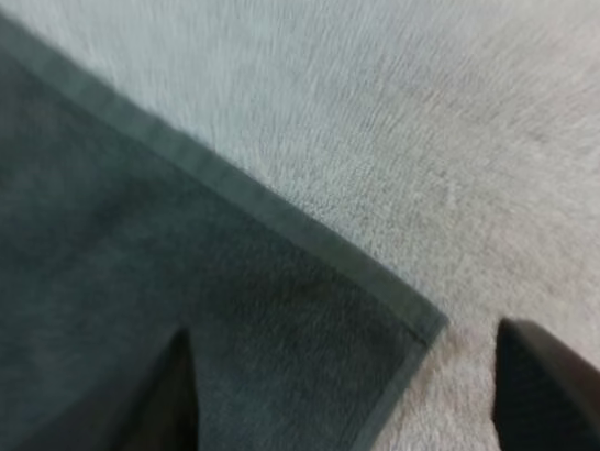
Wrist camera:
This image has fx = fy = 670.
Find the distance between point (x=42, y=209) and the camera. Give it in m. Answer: about 0.271 meters
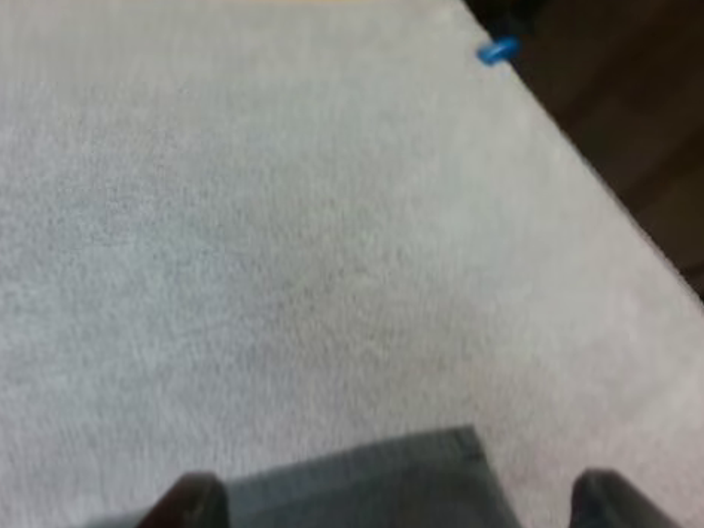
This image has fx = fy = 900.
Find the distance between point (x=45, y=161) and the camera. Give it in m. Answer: about 0.353 meters
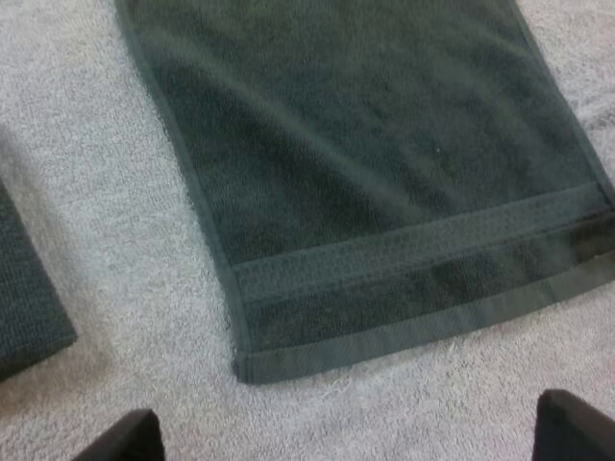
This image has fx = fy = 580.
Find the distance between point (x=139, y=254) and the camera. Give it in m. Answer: about 0.310 meters
